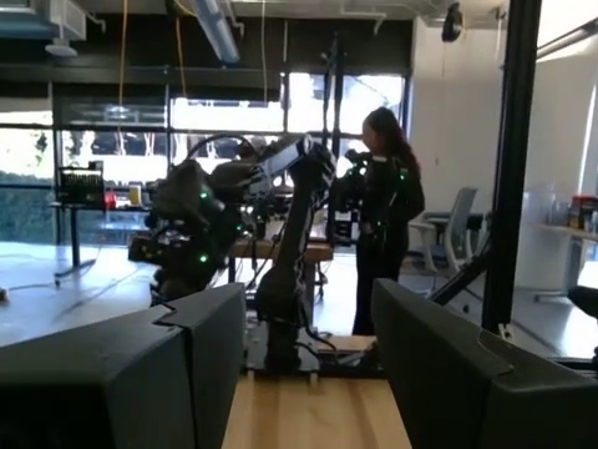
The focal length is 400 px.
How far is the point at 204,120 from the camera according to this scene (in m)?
4.471

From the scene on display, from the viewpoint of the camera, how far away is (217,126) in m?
4.482

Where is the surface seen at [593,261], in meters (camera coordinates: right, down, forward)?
(2.609, 0.328, 3.727)

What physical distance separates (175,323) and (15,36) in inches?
216.20

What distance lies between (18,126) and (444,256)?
182.80 inches

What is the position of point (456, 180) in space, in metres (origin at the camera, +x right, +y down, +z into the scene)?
(1.590, -0.447, 4.201)

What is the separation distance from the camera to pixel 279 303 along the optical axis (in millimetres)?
688

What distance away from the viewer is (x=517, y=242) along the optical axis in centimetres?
69.1

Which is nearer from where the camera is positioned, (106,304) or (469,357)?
(469,357)

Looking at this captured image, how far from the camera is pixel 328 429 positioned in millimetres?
563

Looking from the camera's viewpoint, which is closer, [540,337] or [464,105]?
[540,337]

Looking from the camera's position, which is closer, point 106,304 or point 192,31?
point 106,304

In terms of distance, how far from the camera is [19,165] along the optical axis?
4296 mm

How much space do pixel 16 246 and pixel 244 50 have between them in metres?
3.392

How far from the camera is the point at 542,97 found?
3.898 m

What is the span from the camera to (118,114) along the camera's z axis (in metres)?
4.379

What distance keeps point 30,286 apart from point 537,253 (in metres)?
4.829

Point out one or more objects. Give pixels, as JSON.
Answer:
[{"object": "person", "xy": [380, 213]}]
